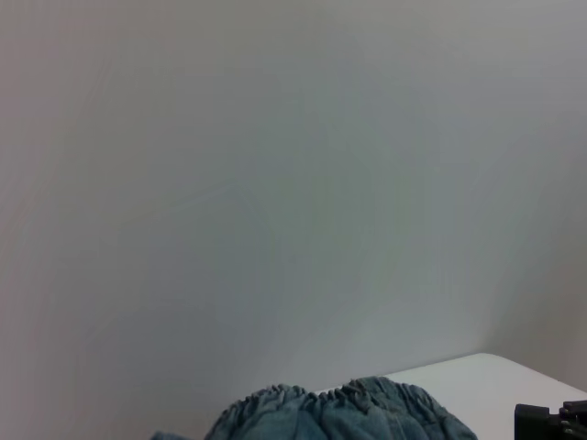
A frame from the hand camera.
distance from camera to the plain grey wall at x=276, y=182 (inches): 16.9
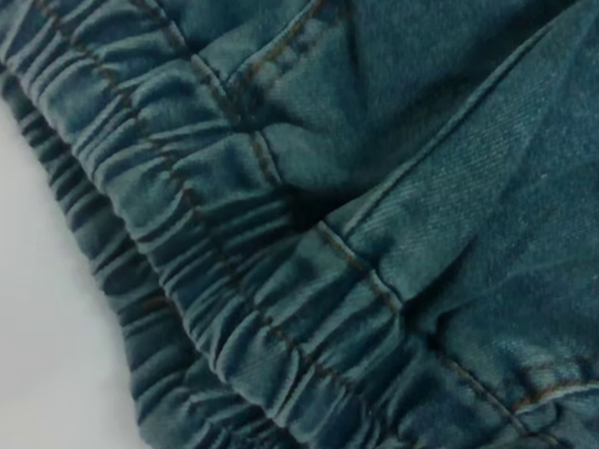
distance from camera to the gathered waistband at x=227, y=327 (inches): 8.0
